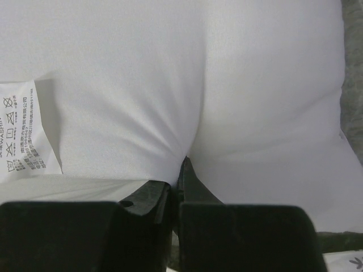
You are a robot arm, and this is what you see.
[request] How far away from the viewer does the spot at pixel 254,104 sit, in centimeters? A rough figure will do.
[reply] I'd say 16 centimeters.
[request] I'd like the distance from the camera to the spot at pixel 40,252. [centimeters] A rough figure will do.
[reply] That's 3 centimeters.
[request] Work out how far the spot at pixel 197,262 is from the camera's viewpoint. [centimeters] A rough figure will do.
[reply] Close to 3 centimeters.
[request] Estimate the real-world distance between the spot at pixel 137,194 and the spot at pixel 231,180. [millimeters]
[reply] Somewhere around 93 millimeters.
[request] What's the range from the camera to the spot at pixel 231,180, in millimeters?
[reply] It's roughly 162 millimeters from the lens.
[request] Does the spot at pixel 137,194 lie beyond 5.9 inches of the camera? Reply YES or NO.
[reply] NO
